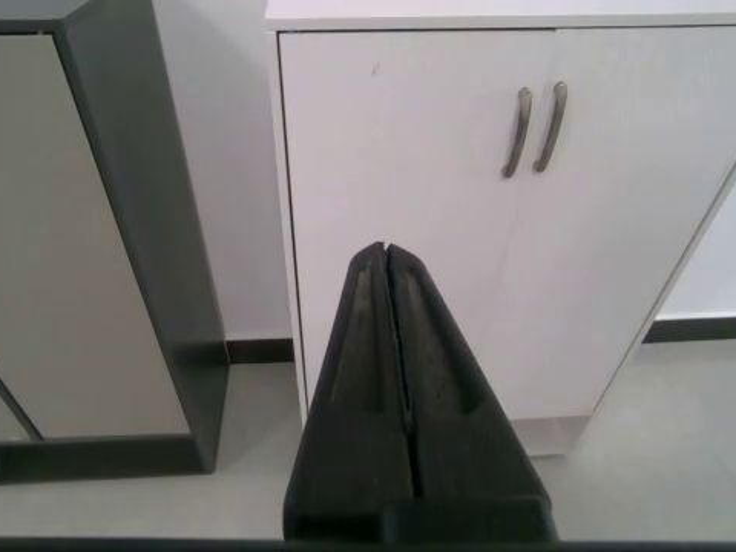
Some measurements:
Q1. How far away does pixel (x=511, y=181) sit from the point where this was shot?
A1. 520mm

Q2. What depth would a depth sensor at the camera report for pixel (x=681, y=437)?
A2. 953mm

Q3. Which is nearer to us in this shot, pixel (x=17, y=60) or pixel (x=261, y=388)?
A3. pixel (x=17, y=60)

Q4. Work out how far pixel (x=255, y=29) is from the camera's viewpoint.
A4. 636mm

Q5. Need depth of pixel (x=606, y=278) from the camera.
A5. 624mm

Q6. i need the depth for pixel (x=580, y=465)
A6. 904mm

